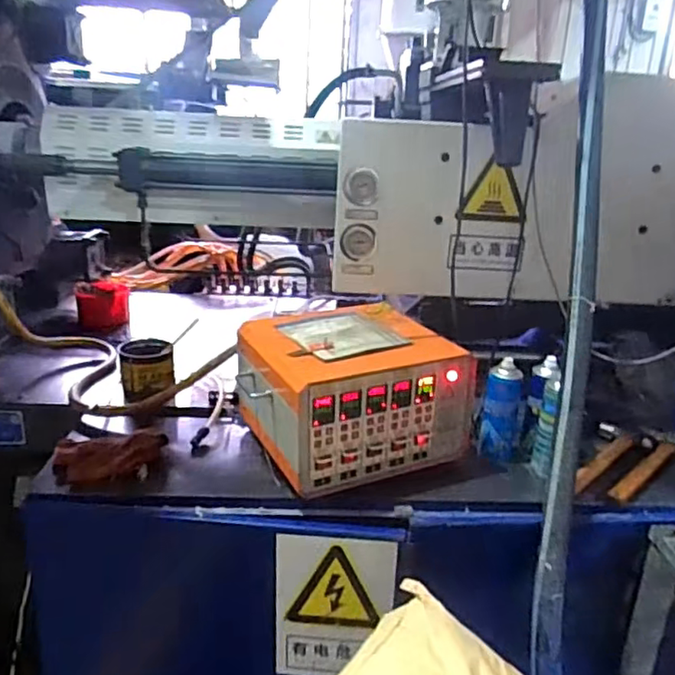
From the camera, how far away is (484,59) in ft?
3.413

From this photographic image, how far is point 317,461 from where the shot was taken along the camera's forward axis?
101.2 cm

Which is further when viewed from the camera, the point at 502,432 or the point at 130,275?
the point at 130,275

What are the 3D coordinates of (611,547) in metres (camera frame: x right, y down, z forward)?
(0.489, 0.374, 1.080)

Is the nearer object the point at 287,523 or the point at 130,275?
the point at 287,523

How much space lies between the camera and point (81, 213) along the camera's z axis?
1473 millimetres

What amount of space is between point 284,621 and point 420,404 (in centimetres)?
44.3

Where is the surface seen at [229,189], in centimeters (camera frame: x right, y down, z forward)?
(-26.3, -36.0, 147.1)

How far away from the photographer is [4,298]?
132.6cm

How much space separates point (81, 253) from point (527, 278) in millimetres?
1350

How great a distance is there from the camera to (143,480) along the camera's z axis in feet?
3.513

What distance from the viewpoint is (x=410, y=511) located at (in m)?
1.045

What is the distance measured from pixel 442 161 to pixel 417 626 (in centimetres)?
85.6

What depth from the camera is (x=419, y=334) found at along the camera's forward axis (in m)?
1.155

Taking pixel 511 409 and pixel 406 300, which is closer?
pixel 511 409

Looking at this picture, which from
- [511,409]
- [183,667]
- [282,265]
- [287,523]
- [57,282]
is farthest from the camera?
[282,265]

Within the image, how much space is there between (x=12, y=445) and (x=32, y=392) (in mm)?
119

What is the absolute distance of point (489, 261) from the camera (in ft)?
4.237

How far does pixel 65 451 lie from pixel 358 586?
1.840 feet

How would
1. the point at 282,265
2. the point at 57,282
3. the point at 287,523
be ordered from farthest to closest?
the point at 282,265 > the point at 57,282 > the point at 287,523

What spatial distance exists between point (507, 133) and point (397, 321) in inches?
15.85

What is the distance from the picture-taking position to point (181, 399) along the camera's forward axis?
1421 millimetres

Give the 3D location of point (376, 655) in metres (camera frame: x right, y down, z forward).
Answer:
(0.049, 0.396, 0.754)
